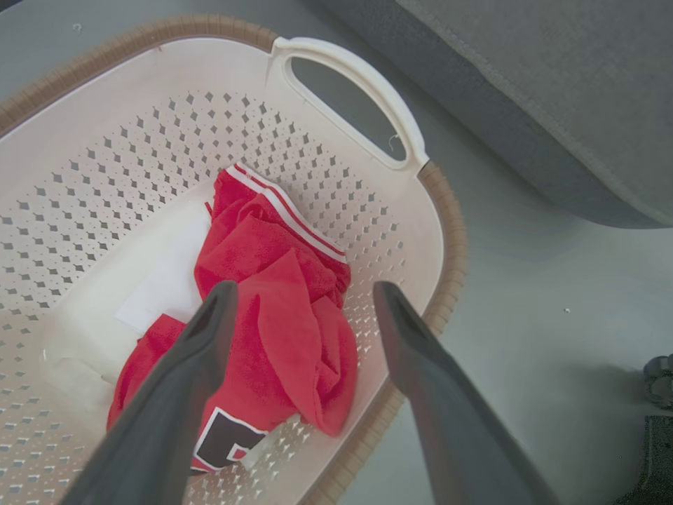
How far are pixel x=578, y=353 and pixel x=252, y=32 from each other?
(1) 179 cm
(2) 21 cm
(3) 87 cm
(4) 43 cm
(4)
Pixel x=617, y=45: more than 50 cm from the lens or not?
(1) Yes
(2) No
(2)
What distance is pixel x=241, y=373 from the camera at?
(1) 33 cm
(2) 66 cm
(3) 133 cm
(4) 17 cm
(4)
